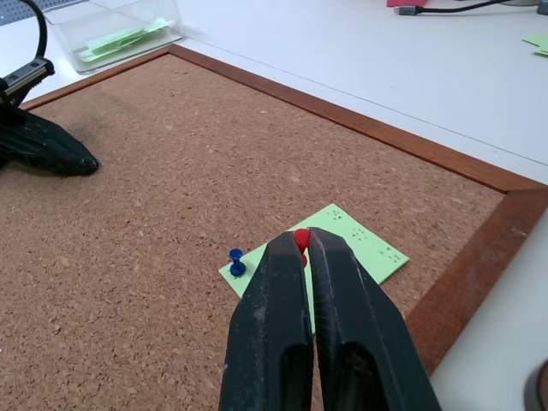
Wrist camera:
Prompt: Please tell me whether the blue-headed pushpin or the spot at pixel <411, 62> is farther from the camera.
Response: spot at pixel <411, 62>

Prompt: Tell me whether the spot at pixel <291, 186> is closer to the camera than the spot at pixel <28, 352>.
Response: Nope.

Prompt: Is the spot at pixel <464, 205> nearer than 40 cm to the camera or not?
Response: Yep.

Prompt: Of the spot at pixel <40, 305> and the red-headed pushpin, is the latter farther from the camera?
Response: Nope.

